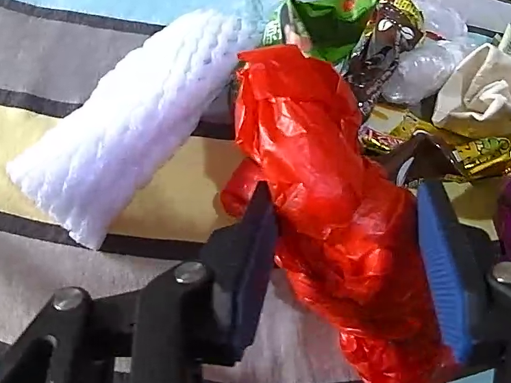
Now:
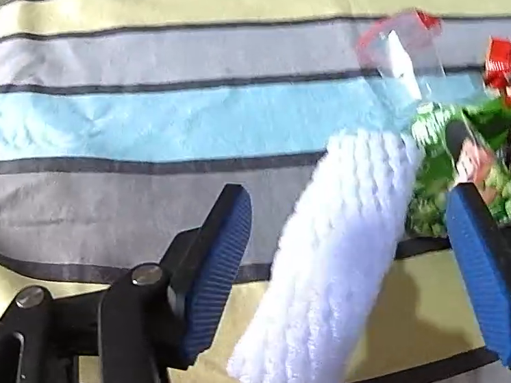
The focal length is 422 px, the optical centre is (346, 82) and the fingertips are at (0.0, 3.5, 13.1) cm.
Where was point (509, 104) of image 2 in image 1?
[346, 6]
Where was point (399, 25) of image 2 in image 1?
out of view
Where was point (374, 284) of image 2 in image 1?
[166, 146]
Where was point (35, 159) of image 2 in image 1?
out of view
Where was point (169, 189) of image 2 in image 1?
[39, 29]
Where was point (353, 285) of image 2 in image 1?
[145, 139]
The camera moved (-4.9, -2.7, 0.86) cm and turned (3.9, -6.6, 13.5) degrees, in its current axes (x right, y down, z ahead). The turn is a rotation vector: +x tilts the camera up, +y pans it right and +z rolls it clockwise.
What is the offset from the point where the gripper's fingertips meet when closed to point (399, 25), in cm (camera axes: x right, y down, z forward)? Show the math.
Match in image 1: out of view, so can't triangulate
Estimated depth: about 20.4 cm
Right of the camera = (x - centre x) * depth / focal length = (399 - 346) * 20.4 / 422 = 2.6 cm
Down from the camera = (y - centre y) * depth / focal length = (25 - 82) * 20.4 / 422 = -2.8 cm
From the fingertips = (right, down, depth) - fingertips = (2.6, -2.8, 20.4) - (0.0, 3.5, 13.1) = (2.6, -6.3, 7.3) cm
Between the fingers? no
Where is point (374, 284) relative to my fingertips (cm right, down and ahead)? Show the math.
Match in image 1: (166, 146)
Lens distortion: too large to triangulate
Estimated depth: about 12.2 cm
Right of the camera: about 0.9 cm
Down from the camera: about 6.4 cm
From the fingertips = (right, down, depth) - fingertips = (0.9, 6.4, 12.2) - (0.0, 3.5, 13.1) = (0.9, 2.9, -0.9) cm
Between the fingers? no
